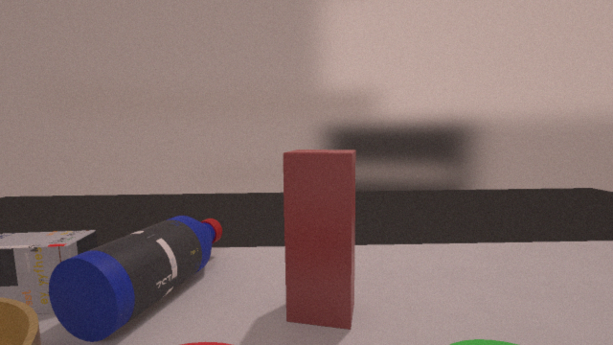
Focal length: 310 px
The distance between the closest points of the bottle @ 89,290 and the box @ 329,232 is 10.2 centimeters.
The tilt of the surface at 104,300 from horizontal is 90°.
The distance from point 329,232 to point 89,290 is 17.7 centimeters.
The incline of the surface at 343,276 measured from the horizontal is 90°.
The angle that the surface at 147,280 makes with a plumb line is 9°.
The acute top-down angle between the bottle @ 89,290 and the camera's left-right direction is 75°.
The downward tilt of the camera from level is 7°.
